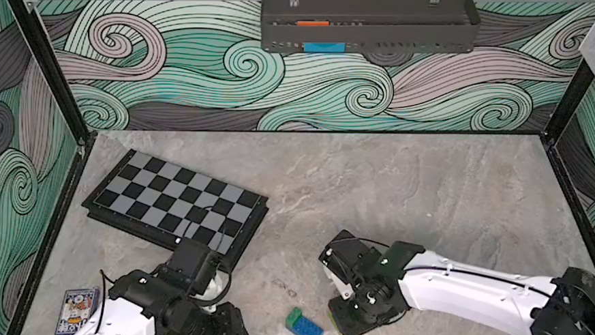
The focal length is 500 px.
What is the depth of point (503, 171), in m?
1.160
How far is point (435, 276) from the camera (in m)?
0.591
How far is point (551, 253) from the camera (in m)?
1.017
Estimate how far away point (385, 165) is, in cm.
117.5
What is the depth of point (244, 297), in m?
0.961
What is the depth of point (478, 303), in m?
0.542
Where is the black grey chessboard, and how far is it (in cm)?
(187, 212), 103.3 cm
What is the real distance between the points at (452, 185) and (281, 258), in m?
0.433
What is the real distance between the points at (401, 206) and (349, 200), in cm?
11.4
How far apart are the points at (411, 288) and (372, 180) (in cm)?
55.0
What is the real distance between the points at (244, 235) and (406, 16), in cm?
53.9
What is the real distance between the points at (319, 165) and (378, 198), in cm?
16.4
